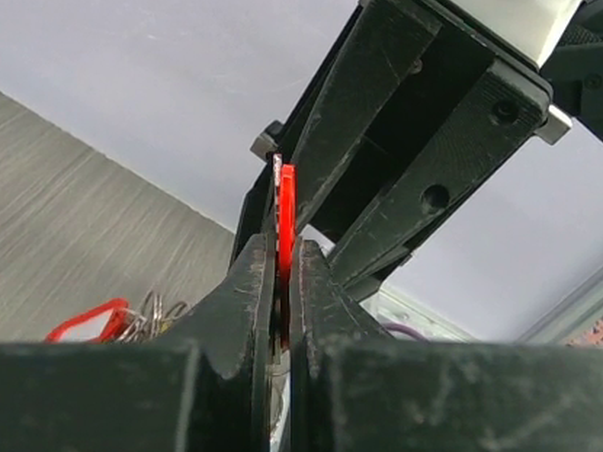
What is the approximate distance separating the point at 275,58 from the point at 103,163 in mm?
226

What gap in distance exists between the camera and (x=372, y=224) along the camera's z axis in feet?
0.576

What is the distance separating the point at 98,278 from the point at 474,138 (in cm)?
43.0

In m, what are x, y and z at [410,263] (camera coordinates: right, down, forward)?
(0.137, 0.047, 0.728)

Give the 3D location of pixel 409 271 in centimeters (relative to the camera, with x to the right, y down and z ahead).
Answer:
(13.6, 5.6, 73.4)

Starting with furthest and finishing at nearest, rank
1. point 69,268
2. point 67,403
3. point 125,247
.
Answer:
point 125,247, point 69,268, point 67,403

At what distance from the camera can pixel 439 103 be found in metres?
0.180

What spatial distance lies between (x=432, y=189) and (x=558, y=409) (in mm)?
148

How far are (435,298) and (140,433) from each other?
746mm

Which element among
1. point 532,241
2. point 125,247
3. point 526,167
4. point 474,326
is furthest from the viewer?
point 474,326

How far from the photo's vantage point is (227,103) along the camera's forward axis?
2.142ft

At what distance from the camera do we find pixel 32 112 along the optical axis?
62.9 cm

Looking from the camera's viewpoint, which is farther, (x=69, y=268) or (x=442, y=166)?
(x=69, y=268)

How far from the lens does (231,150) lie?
674 millimetres

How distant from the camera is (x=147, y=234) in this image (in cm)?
59.3

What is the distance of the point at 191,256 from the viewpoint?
1.984 ft

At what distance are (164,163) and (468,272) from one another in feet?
1.319

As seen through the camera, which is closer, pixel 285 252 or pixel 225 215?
pixel 285 252

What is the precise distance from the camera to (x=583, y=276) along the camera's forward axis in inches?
27.45

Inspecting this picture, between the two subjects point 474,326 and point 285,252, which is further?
point 474,326

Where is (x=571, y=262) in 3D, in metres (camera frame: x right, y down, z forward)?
(0.322, 0.043, 0.689)

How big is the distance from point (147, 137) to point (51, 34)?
161mm

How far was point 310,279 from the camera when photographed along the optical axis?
0.110 m
